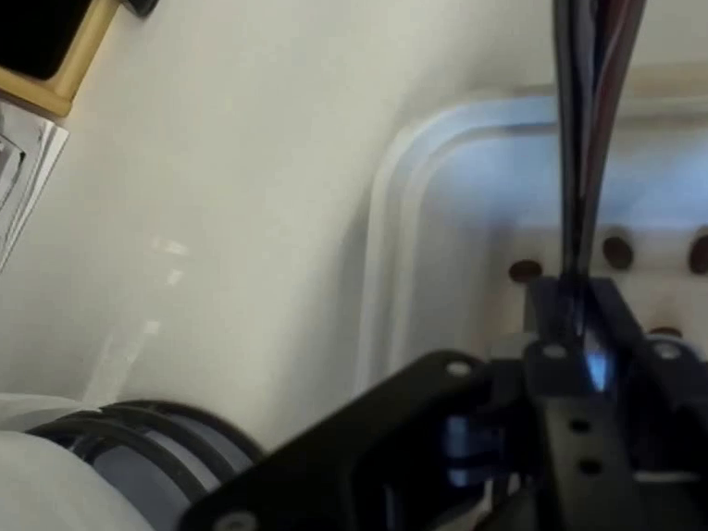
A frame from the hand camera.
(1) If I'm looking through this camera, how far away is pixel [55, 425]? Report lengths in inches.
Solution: 10.6 inches
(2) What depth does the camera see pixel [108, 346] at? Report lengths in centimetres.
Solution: 30.6 centimetres
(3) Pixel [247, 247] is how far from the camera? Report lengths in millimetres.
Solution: 283 millimetres
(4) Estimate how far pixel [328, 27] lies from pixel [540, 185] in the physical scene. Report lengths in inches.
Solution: 4.9 inches
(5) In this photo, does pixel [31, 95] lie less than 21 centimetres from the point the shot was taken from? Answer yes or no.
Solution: No
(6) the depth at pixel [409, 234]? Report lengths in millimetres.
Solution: 215 millimetres
